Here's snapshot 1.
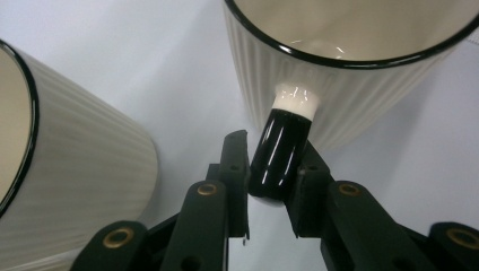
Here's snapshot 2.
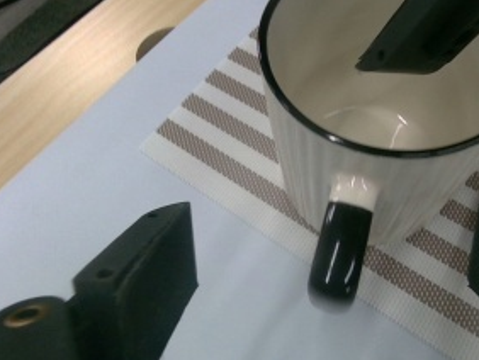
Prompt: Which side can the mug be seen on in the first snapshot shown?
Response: Left

